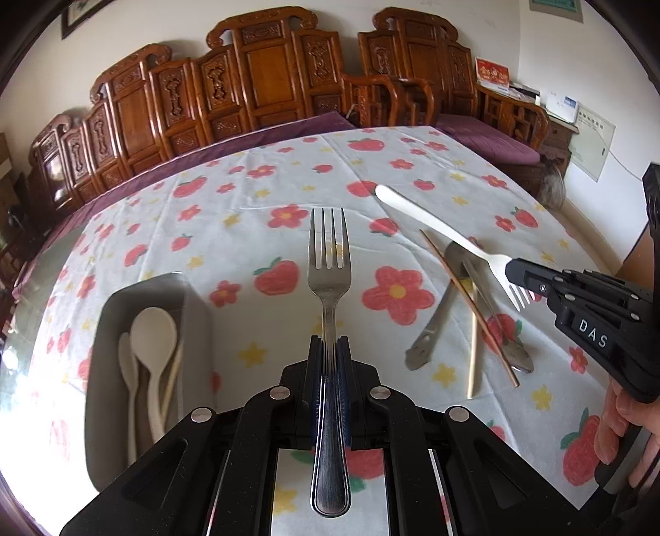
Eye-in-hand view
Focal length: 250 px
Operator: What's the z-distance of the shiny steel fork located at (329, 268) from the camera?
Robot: about 158 millimeters
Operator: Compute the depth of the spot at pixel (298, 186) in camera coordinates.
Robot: about 384 millimeters
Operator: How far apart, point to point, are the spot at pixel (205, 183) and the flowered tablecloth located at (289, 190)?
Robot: about 202 millimeters
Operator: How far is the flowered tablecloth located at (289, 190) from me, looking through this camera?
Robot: about 380 millimeters
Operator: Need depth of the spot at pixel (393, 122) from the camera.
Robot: about 639 millimeters
